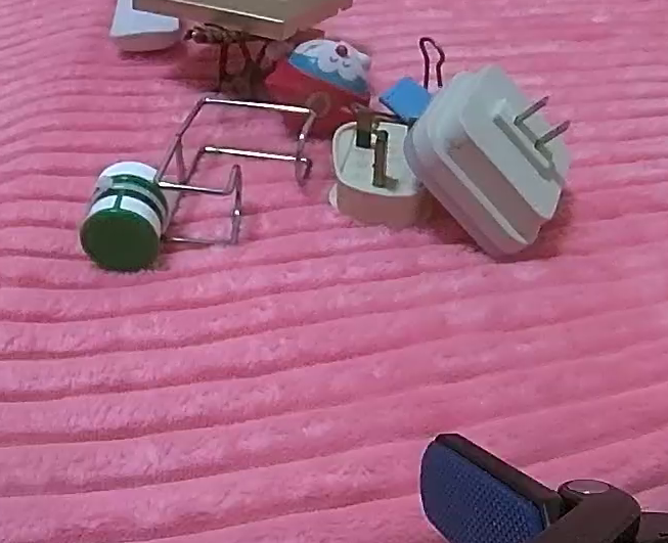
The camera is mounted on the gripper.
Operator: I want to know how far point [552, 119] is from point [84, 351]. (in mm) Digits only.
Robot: 257
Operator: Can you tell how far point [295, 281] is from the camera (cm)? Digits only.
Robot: 28.2
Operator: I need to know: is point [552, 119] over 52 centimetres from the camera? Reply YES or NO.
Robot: NO.
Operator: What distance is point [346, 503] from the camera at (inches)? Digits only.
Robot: 8.5
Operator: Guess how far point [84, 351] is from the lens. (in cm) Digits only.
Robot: 25.0
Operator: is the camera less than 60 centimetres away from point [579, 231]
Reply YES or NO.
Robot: YES.
